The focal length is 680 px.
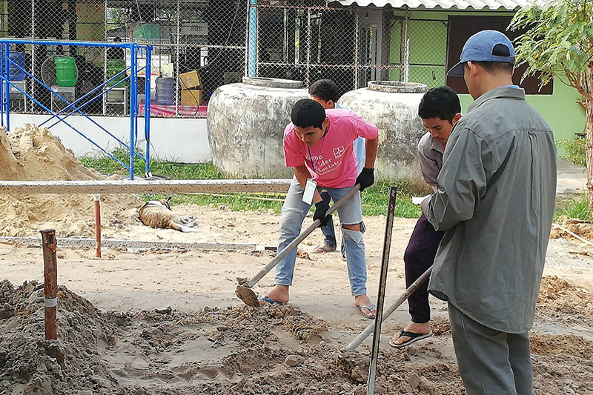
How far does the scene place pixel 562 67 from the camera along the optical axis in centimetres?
726

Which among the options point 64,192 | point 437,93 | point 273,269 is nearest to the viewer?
point 437,93

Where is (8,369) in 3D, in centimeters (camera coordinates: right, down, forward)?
(-135, 81, 320)

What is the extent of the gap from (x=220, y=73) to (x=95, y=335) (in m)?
11.8

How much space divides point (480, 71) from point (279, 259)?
2.31m

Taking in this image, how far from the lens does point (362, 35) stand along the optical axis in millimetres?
13422

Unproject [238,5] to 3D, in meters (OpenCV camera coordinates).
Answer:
(-1.23, -4.05, 14.38)

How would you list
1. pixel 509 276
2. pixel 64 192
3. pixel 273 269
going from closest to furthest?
pixel 509 276, pixel 64 192, pixel 273 269

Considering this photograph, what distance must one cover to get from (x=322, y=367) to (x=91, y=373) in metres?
1.23

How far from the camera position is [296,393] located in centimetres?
348

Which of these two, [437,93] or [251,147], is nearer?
[437,93]

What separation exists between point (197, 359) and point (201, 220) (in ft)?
15.2

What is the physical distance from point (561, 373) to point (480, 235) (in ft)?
5.23

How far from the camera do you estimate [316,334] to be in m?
4.31

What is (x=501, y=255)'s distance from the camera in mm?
2729

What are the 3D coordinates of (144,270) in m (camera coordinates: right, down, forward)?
(-1.33, 0.64, 5.97)

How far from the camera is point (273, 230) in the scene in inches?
314

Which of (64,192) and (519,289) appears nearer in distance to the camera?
(519,289)

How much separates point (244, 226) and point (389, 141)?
3.07 m

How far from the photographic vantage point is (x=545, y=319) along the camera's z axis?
5.00m

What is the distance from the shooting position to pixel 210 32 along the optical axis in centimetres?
1533

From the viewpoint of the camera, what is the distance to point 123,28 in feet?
49.9

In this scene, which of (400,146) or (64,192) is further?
(400,146)
